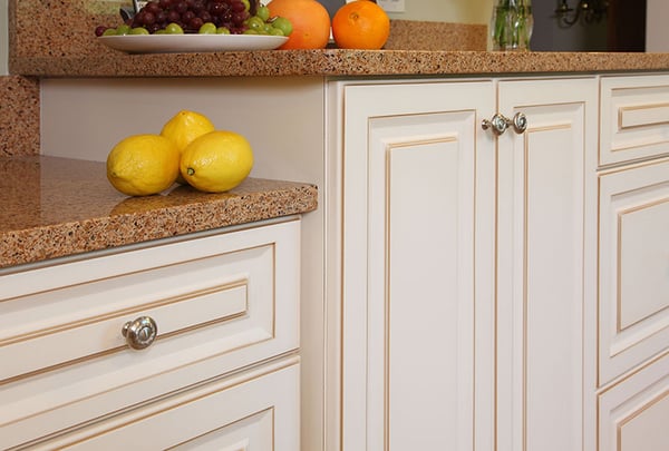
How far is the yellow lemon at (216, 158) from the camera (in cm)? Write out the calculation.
Edge pixels: (179, 161), (253, 161)
Physical size ≈ 8.5 cm
Size in the image = 253 - 179 = 74 px
Focal length ≈ 900 px
Distance from the camera = focal length × physical size / size in the image = 900 × 8.5 / 74 = 103.4 cm
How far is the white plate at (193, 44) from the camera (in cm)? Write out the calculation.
Edge pixels: (101, 43), (285, 43)
Physical size ≈ 24.8 cm
Size in the image = 285 - 101 = 184 px
Distance from the camera = focal length × physical size / size in the image = 900 × 24.8 / 184 = 121.3 cm
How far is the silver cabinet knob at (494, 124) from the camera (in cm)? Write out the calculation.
Edge pixels: (481, 124), (511, 124)
Physical size ≈ 4.1 cm
Size in the image = 511 - 481 = 30 px
Distance from the camera = focal length × physical size / size in the image = 900 × 4.1 / 30 = 123.0 cm
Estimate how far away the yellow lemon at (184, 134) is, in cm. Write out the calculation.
Edge pixels: (170, 141), (205, 115)
Physical size ≈ 5.3 cm
Size in the image = √((205 - 170)² + (141 - 115)²) = 44 px
Distance from the camera = focal length × physical size / size in the image = 900 × 5.3 / 44 = 108.4 cm
